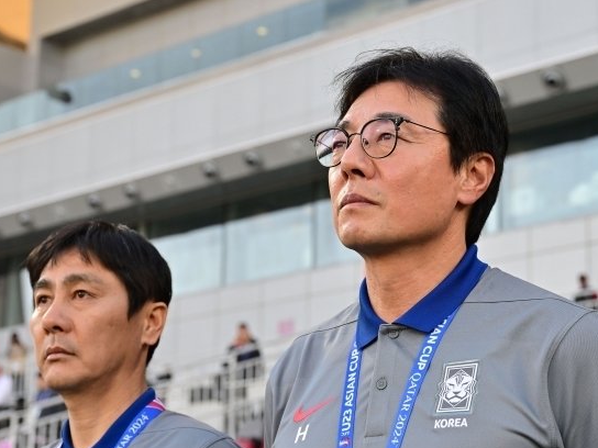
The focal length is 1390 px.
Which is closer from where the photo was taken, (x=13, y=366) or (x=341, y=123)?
(x=341, y=123)

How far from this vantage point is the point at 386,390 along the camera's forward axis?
7.73ft

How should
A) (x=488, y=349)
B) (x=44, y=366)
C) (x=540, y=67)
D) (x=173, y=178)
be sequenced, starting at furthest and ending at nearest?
(x=173, y=178), (x=540, y=67), (x=44, y=366), (x=488, y=349)

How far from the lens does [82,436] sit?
317cm

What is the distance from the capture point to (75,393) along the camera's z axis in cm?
316

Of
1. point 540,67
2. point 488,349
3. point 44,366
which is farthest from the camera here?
point 540,67

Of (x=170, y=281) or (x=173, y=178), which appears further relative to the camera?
(x=173, y=178)

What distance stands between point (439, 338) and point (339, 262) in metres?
16.9

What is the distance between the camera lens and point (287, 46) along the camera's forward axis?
19.7m

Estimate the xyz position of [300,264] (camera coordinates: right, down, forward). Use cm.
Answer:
(2, 57, 1981)

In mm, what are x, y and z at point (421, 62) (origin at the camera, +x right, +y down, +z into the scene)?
(230, -303, 2616)

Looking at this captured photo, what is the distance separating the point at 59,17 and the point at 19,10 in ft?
10.3

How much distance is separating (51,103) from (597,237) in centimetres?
957

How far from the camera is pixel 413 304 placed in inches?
97.5

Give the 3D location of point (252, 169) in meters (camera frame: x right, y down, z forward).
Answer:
(-0.66, -0.77, 19.71)

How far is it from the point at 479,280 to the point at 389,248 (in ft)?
0.58

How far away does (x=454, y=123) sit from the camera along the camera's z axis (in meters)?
2.53

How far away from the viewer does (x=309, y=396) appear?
2.53 metres

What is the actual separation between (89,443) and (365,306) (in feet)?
3.01

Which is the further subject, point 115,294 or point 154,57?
point 154,57

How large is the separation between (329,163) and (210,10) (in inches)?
827

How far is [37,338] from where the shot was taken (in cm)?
324

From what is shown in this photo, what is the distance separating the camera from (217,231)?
2107cm
